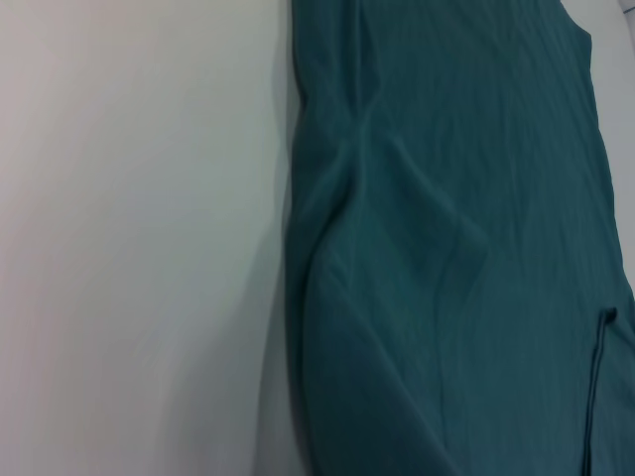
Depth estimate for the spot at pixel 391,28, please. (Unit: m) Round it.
0.35 meters

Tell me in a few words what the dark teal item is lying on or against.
a pale, plain surface

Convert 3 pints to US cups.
Three US pints equal 6 US cups.

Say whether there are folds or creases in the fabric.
Yes, the fabric has visible folds and creases.

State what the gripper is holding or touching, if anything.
No gripper is visible in the photo, so nothing can be seen being held or touched.

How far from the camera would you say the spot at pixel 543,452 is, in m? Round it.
0.36 meters

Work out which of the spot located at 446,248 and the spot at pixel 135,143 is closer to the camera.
the spot at pixel 135,143

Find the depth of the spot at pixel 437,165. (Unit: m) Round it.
0.35 meters

